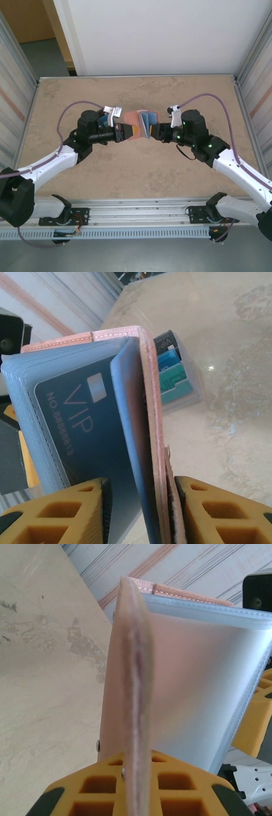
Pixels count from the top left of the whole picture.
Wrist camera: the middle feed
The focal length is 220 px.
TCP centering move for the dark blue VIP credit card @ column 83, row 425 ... left: 24 millimetres, up: 25 millimetres
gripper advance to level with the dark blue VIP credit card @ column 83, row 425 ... 9 millimetres
